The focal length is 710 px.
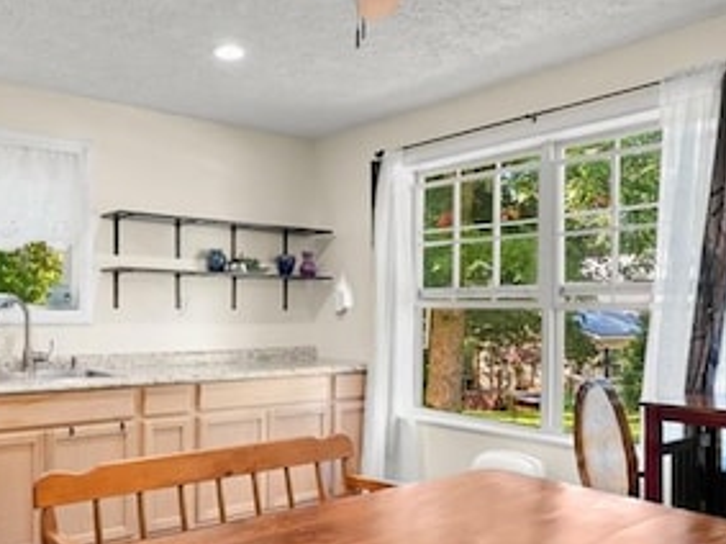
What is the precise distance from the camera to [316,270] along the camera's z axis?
15.4ft

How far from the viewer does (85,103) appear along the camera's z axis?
3.77 meters

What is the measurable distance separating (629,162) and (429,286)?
4.15ft

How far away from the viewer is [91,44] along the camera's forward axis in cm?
303

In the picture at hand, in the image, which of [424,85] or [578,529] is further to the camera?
[424,85]

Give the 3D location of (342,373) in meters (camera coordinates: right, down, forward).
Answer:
(-0.15, 0.62, 4.24)

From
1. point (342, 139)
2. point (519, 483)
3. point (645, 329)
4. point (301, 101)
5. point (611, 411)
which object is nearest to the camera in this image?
point (519, 483)

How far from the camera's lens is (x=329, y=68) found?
137 inches

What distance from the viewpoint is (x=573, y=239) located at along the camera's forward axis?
3.63 m

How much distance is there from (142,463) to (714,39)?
2.77m

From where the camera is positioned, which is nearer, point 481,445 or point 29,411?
point 29,411

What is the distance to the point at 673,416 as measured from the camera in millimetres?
2648

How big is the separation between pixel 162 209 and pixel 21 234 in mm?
850

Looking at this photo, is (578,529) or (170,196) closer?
(578,529)

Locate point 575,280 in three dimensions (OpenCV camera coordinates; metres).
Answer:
(0.99, 0.06, 3.62)

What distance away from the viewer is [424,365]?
4.27m

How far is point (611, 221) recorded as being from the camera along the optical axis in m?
3.48

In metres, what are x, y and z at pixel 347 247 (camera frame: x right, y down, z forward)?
(-0.13, -0.15, 4.63)

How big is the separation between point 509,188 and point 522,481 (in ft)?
6.95

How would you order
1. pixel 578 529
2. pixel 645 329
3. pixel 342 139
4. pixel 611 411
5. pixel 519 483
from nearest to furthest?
pixel 578 529 → pixel 519 483 → pixel 611 411 → pixel 645 329 → pixel 342 139

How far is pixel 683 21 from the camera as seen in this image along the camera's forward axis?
124 inches

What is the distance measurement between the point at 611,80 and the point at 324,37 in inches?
51.3

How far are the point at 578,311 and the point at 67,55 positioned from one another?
269 cm
